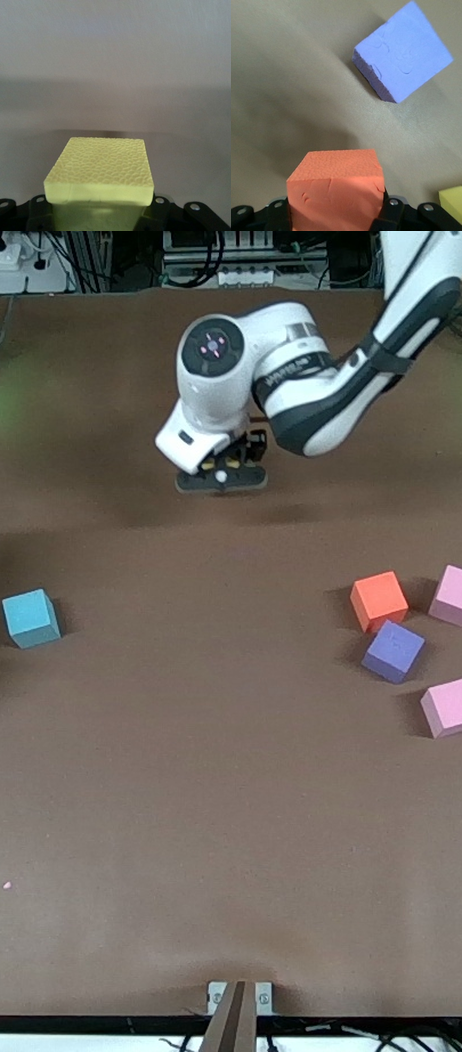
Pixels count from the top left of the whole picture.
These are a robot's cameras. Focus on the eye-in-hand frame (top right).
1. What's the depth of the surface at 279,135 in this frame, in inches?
roughly 8.2 in
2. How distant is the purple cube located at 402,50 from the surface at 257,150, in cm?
roughly 18.2 cm
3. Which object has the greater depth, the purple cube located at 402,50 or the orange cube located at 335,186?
the purple cube
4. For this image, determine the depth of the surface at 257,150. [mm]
roughly 211 mm
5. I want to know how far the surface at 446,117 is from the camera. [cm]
roughly 20.9 cm
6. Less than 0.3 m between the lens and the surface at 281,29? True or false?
true
